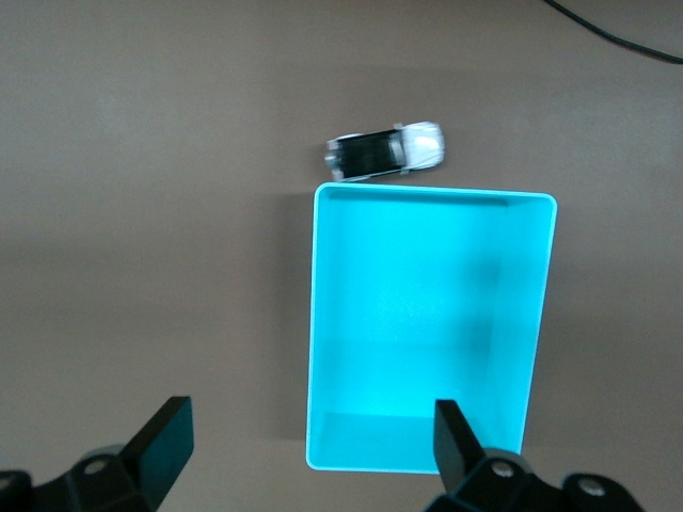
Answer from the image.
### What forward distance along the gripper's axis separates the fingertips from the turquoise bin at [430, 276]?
13.7 inches

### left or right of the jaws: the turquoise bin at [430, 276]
Right

